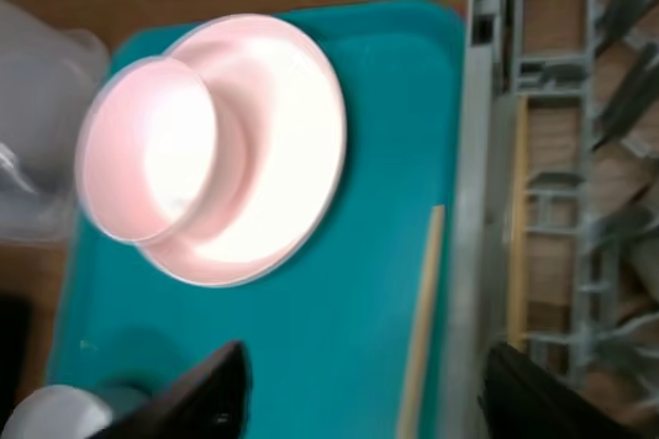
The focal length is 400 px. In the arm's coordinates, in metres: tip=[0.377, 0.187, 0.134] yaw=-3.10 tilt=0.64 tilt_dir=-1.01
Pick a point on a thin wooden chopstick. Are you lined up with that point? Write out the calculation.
Thin wooden chopstick: at (431, 268)
Where the gripper would land if it went straight down: (450, 305)
Error right in the image ≈ -0.010 m
Error up in the image ≈ 0.020 m
Image right, in the arm's axes = (cos(yaw), sin(yaw)) = (cos(-3.10), sin(-3.10)) = (-0.999, -0.042)
Image up, in the arm's axes = (-sin(yaw), cos(yaw)) = (0.042, -0.999)
Move = error right × image right + error up × image up = -0.010 × (-0.999, -0.042) + 0.020 × (0.042, -0.999) = (0.011, -0.020) m
Target = tip + move = (0.377, 0.187) + (0.011, -0.020) = (0.388, 0.167) m
Distance to move = √(0.011² + (-0.020)²) = 0.023 m
Lined up (within 0.02 m)? 0.023 ≥ 0.02, so no
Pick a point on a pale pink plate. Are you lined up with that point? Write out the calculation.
Pale pink plate: at (263, 68)
Where the gripper would land if it went straight down: (450, 305)
Error right in the image ≈ -0.126 m
Error up in the image ≈ 0.156 m
Image right, in the arm's axes = (cos(yaw), sin(yaw)) = (cos(-3.10), sin(-3.10)) = (-0.999, -0.042)
Image up, in the arm's axes = (-sin(yaw), cos(yaw)) = (0.042, -0.999)
Move = error right × image right + error up × image up = -0.126 × (-0.999, -0.042) + 0.156 × (0.042, -0.999) = (0.132, -0.151) m
Target = tip + move = (0.377, 0.187) + (0.132, -0.151) = (0.509, 0.036) m
Distance to move = √(0.132² + (-0.151)²) = 0.201 m
Lined up (within 0.02 m)? 0.201 ≥ 0.02, so no
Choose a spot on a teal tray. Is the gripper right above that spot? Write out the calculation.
Teal tray: at (321, 317)
Where the gripper would land if it went straight down: (450, 305)
Error right in the image ≈ -0.080 m
Error up in the image ≈ -0.011 m
Image right, in the arm's axes = (cos(yaw), sin(yaw)) = (cos(-3.10), sin(-3.10)) = (-0.999, -0.042)
Image up, in the arm's axes = (-sin(yaw), cos(yaw)) = (0.042, -0.999)
Move = error right × image right + error up × image up = -0.080 × (-0.999, -0.042) + (-0.011) × (0.042, -0.999) = (0.079, 0.014) m
Target = tip + move = (0.377, 0.187) + (0.079, 0.014) = (0.456, 0.201) m
Distance to move = √(0.079² + 0.014²) = 0.080 m
Lined up (within 0.02 m)? 0.080 ≥ 0.02, so no
